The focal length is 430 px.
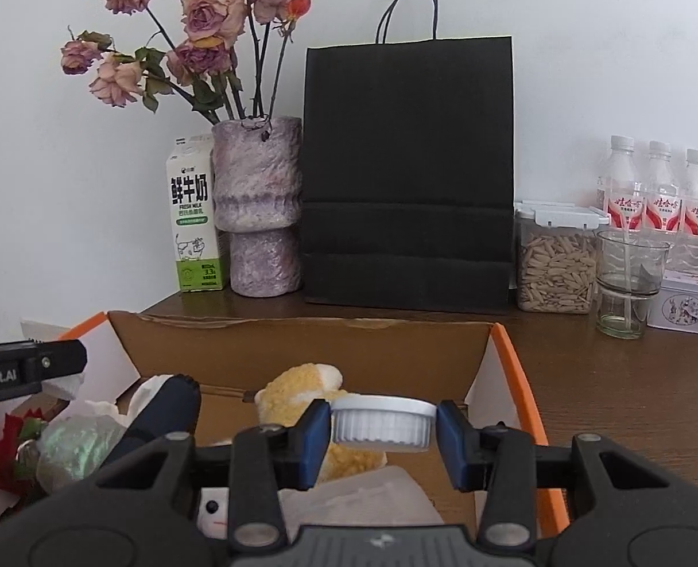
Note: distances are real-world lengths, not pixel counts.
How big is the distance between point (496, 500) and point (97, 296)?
0.973 meters

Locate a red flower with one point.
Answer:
[10,454]

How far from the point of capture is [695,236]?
43.3 centimetres

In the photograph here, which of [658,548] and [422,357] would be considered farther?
[422,357]

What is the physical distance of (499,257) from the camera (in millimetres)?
464

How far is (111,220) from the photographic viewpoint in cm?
76.3

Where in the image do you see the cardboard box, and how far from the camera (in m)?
(303, 348), 0.309 m

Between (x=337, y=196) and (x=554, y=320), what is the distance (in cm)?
29.7

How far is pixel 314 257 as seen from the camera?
532 mm

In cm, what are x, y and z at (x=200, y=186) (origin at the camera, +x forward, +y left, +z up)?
(58.0, 21.4, 14.0)

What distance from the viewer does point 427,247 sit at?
0.489 meters

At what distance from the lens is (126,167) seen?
0.718 m

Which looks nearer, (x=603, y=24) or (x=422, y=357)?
(x=422, y=357)

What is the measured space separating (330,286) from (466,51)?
32.7 cm

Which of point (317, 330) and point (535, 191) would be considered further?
point (535, 191)

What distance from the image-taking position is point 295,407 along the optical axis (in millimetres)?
215

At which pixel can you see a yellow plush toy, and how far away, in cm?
[303, 388], 24.3 cm

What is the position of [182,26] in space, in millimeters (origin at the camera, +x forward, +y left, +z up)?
(599, 293, 445)

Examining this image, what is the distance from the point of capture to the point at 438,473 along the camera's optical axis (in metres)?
0.238

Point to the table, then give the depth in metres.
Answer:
(670, 411), 0.260 metres

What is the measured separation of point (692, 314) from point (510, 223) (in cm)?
25.5
